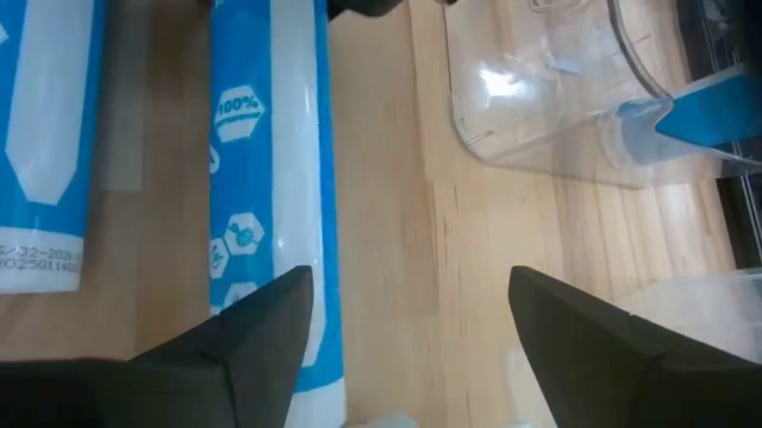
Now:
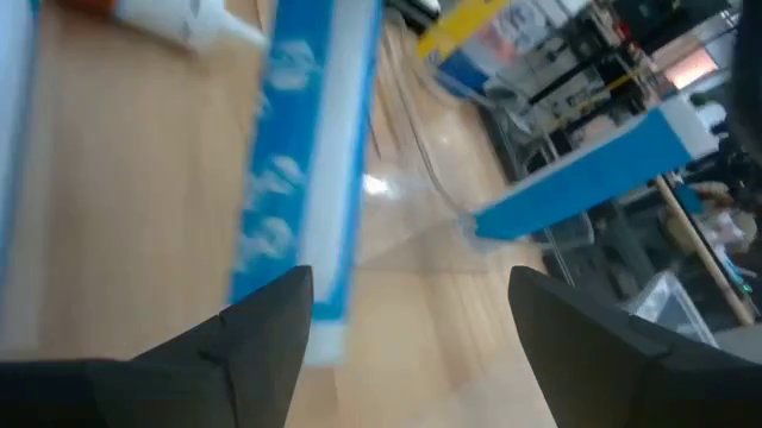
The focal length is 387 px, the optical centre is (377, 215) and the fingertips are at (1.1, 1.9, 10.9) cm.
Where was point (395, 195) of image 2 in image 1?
[531, 88]
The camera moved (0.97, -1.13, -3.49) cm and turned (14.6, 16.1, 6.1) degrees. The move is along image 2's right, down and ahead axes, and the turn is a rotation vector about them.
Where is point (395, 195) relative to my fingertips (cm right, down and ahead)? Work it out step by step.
Same point in image 1: (531, 88)
Lens distortion: small
With the camera's turn undone = (531, 88) rotated by (-14.6, -16.1, -6.1) degrees = (403, 187)
Parallax in x = 403 - 395 = 8 px, too small to triangulate
Depth by eye ≈ 36.7 cm
Right of the camera = (x - centre x) * depth / focal length = (395 - 377) * 36.7 / 387 = 1.7 cm
Down from the camera = (y - centre y) * depth / focal length = (195 - 215) * 36.7 / 387 = -1.9 cm
Offset = (right, down, depth) - fingertips = (1.7, -1.9, 36.7) - (1.1, 1.9, 10.9) = (0.6, -3.8, 25.8) cm
Between the fingers? no
